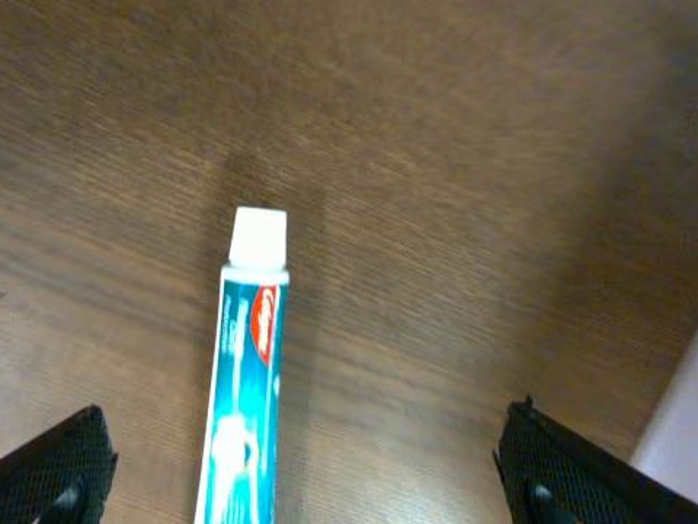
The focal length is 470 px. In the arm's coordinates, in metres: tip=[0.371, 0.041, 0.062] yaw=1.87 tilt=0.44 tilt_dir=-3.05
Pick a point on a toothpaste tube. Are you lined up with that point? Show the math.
Toothpaste tube: at (239, 460)
Spot straight below the gripper: (286, 350)
Gap right in the picture ≈ -0.017 m
Gap up in the picture ≈ -0.030 m
Picture right, in the arm's axes = (cos(yaw), sin(yaw)) = (cos(1.87), sin(1.87)) = (-0.295, 0.956)
Picture up, in the arm's axes = (-sin(yaw), cos(yaw)) = (-0.956, -0.295)
Move = gap right × picture right + gap up × picture up = -0.017 × (-0.295, 0.956) + (-0.030) × (-0.956, -0.295) = (0.034, -0.007) m
Goal = tip + move = (0.371, 0.041) + (0.034, -0.007) = (0.405, 0.034) m
Length of the move = √(0.034² + (-0.007)²) = 0.035 m
Lined up (within 0.02 m)? 0.035 ≥ 0.02, so no
